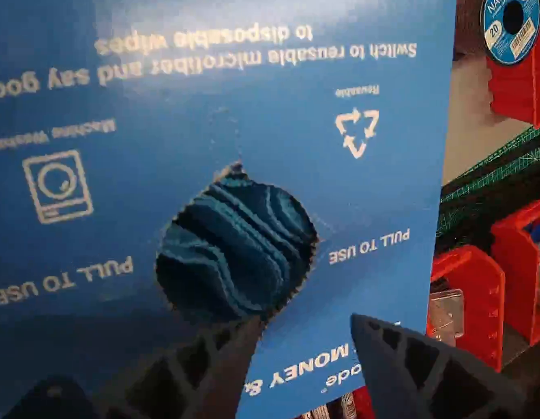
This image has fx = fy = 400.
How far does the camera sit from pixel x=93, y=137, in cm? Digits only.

10.2

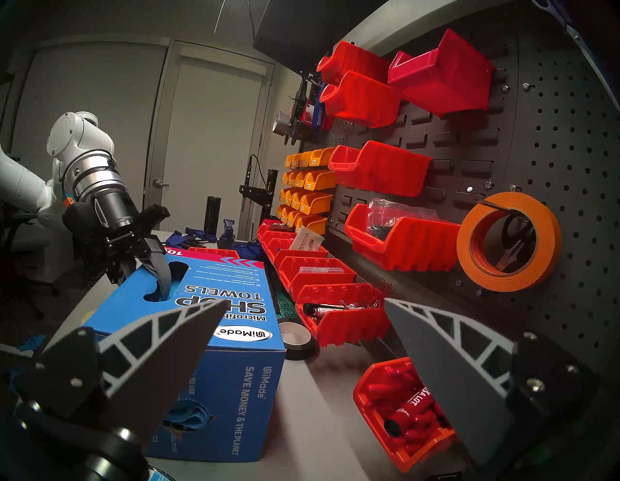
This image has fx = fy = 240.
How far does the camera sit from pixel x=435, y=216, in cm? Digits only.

35.7

